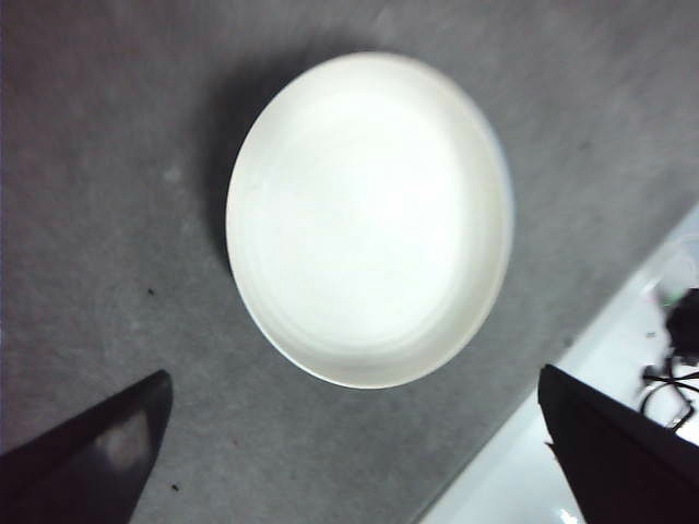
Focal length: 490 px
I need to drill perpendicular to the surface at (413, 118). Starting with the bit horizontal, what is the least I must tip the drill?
around 72°
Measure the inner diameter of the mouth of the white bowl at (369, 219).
around 19.6 cm
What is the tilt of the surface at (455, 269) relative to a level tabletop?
around 20°
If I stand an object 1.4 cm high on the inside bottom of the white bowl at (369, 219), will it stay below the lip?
yes
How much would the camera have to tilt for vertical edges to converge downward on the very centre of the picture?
around 22°
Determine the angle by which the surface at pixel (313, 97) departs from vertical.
around 55°
